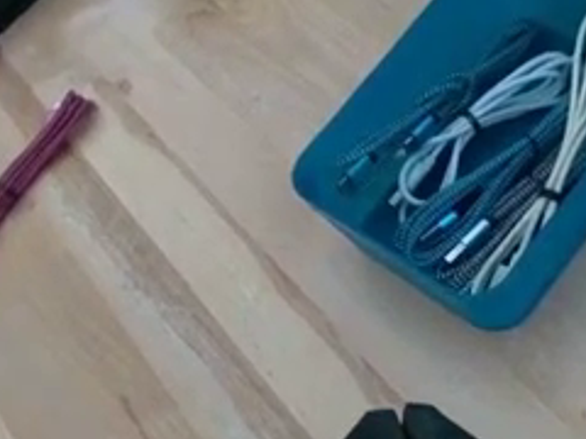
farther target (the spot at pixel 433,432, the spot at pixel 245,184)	spot at pixel 245,184
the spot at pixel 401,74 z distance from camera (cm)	41.7
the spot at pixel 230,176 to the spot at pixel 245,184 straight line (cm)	1.3
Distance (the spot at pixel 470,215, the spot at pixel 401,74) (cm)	8.1
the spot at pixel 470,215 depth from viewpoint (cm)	40.2
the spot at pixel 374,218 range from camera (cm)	43.2
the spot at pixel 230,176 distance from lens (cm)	50.4
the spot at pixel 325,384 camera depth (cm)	40.9
